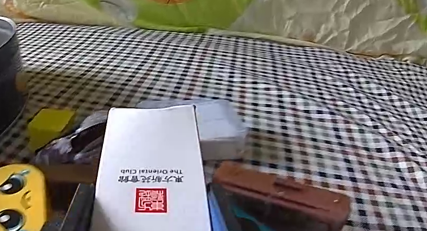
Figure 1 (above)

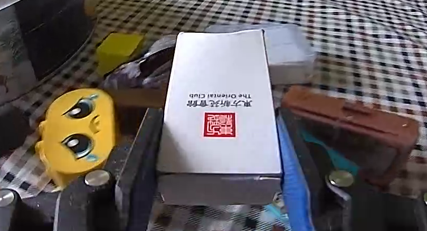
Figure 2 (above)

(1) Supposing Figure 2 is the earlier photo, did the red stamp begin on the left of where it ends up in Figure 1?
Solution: no
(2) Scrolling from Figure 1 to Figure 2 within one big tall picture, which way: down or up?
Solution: down
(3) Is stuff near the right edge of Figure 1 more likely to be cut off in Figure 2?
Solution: yes
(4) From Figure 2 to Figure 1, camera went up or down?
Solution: up
